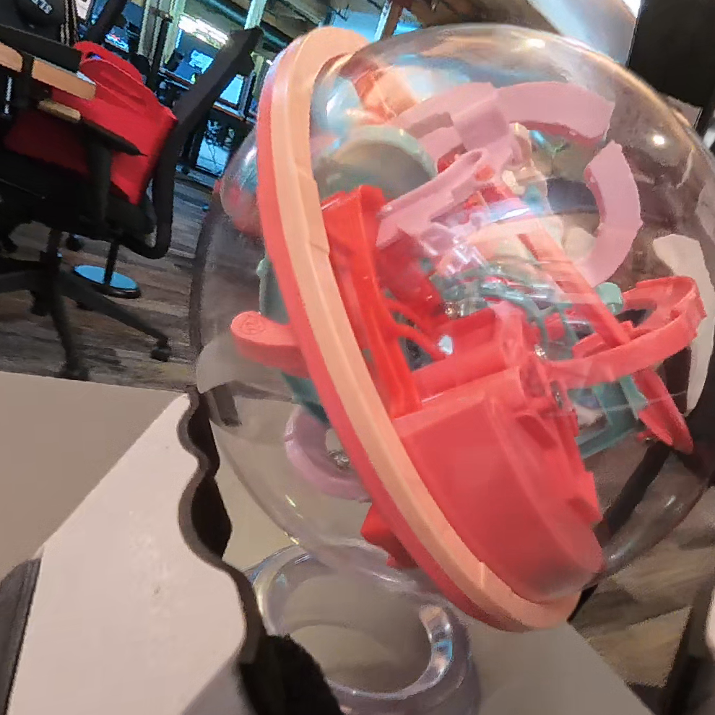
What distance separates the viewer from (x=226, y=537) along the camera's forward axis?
0.11 m

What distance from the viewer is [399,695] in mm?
201

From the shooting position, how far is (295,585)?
247 millimetres

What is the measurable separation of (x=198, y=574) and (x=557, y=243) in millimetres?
81

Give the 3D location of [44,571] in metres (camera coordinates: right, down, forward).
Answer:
(-0.042, 0.030, 0.087)

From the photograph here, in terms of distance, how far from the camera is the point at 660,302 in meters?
0.10

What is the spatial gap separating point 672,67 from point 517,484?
244 mm

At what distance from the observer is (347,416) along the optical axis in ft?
0.29

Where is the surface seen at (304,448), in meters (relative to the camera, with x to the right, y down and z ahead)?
(-0.009, 0.017, 0.109)

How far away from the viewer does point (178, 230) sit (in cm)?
405.1

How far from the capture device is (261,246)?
121 millimetres

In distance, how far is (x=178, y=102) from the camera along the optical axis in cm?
186.8

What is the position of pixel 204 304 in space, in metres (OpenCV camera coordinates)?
(-0.029, -0.009, 0.129)

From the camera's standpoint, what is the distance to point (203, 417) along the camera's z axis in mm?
124
